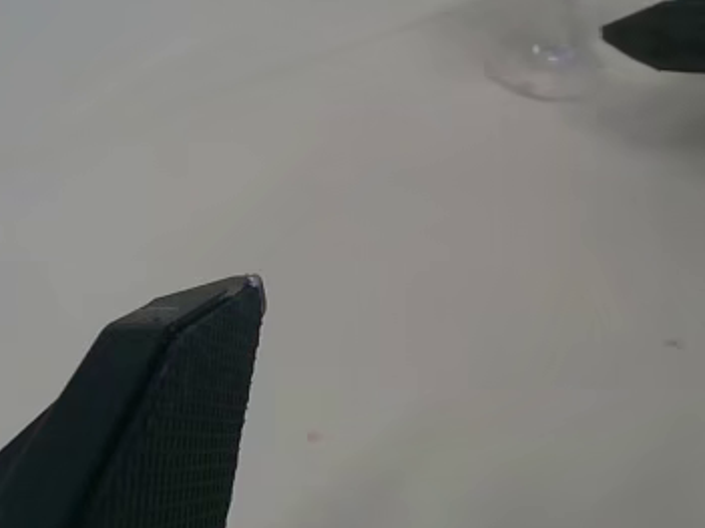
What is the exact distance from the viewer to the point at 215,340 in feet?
0.29

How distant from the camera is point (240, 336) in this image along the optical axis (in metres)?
0.10

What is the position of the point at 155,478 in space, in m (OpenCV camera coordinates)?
(-0.017, 0.019, 0.072)

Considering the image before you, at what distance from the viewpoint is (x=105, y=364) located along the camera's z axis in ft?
0.25

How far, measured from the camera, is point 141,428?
70 millimetres

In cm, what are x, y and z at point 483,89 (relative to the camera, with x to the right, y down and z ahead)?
(6.6, -8.8, 39.4)

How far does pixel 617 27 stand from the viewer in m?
0.34

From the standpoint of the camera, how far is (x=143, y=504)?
7.0cm

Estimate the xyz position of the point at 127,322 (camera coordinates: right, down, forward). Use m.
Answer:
(-0.022, 0.006, 0.083)

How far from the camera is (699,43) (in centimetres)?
31.5

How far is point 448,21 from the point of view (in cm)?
44.6

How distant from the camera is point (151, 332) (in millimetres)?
80
